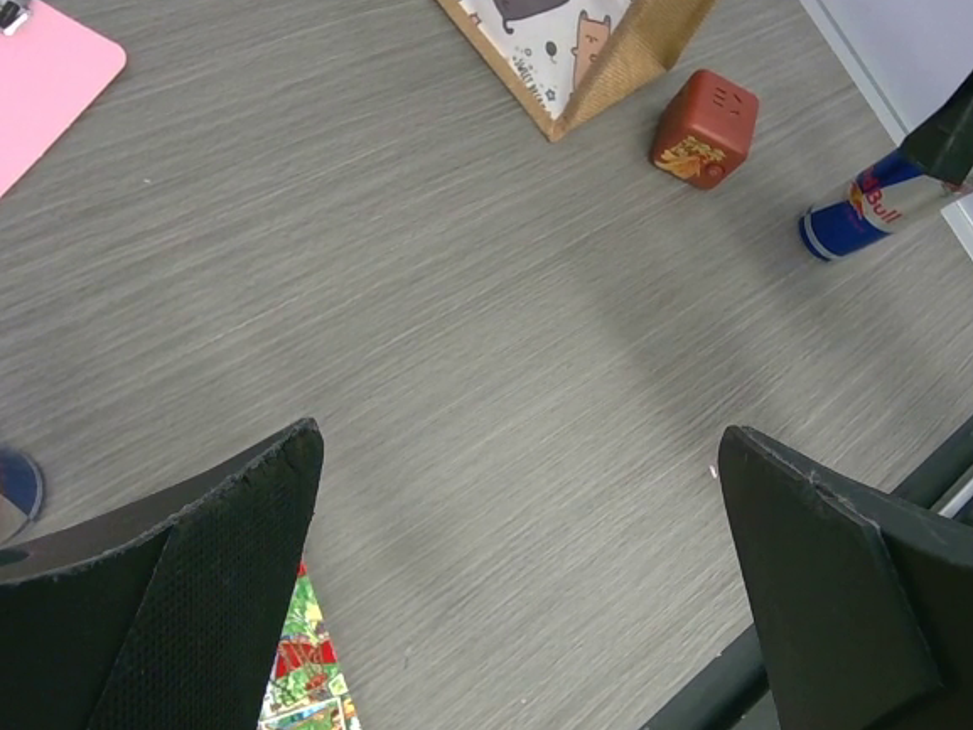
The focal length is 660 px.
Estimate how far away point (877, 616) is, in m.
0.085
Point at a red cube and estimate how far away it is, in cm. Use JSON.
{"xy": [705, 125], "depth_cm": 46.2}
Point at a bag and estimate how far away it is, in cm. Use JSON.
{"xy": [575, 27], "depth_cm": 43.0}
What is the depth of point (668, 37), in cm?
49.4
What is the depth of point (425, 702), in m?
0.365
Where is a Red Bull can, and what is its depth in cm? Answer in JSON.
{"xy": [889, 193], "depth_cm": 45.3}
